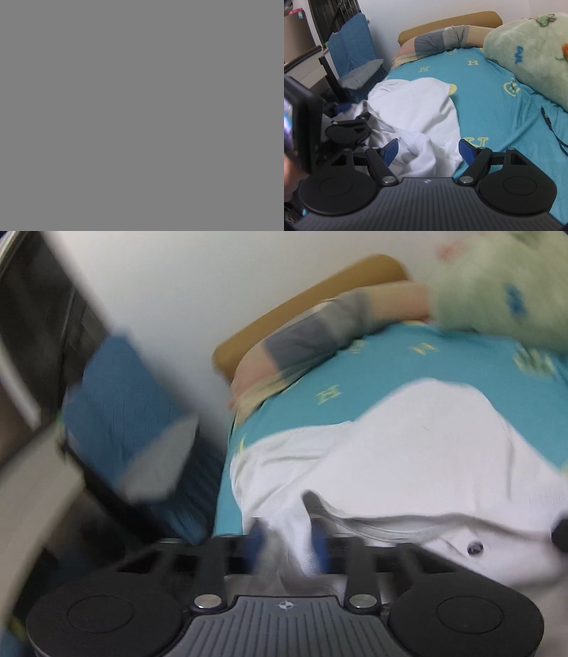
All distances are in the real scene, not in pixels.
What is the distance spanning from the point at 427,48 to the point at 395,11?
25.40 inches

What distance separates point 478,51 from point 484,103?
0.383 metres

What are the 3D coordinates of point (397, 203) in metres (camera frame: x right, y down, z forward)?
(-0.012, 0.036, 0.041)

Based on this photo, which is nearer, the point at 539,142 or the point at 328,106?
the point at 539,142

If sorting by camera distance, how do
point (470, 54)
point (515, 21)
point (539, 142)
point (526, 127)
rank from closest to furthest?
point (539, 142), point (526, 127), point (515, 21), point (470, 54)

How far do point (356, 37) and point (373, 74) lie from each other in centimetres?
43.5

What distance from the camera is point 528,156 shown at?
145mm

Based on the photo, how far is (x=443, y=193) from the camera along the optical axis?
48 mm

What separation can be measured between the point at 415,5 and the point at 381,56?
59.4 centimetres

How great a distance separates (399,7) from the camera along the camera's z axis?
2.784ft

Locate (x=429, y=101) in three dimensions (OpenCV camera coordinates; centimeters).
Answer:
(0.2, -1.7, 24.7)

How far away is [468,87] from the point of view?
32.7cm

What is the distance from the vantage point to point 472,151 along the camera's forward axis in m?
0.104

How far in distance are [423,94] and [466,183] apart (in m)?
0.221

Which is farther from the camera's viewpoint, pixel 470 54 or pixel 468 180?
pixel 470 54

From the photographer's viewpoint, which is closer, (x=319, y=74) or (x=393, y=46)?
(x=319, y=74)

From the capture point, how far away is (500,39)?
0.312m

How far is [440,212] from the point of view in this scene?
0.037 metres

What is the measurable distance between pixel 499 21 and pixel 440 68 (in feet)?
2.444

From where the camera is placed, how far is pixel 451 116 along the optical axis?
0.236 metres

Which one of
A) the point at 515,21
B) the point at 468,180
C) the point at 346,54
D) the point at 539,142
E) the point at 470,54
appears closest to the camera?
the point at 468,180

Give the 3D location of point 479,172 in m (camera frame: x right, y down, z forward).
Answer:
(0.028, 0.034, 0.062)

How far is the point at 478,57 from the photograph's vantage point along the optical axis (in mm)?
477
